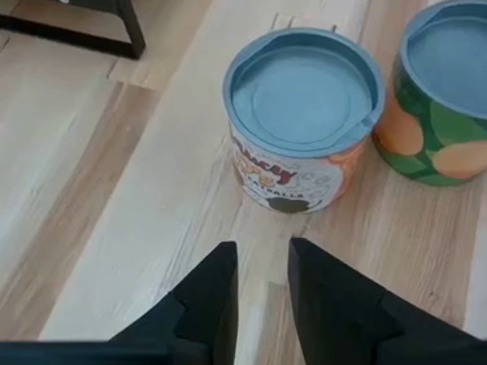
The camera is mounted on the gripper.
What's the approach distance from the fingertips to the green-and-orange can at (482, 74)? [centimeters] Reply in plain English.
To be level with the green-and-orange can at (482, 74), the gripper must still advance 8.3 cm.
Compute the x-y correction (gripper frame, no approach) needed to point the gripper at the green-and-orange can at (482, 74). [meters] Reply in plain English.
To center the green-and-orange can at (482, 74) on the tool axis, the gripper moves 0.098 m to the right and 0.039 m up.
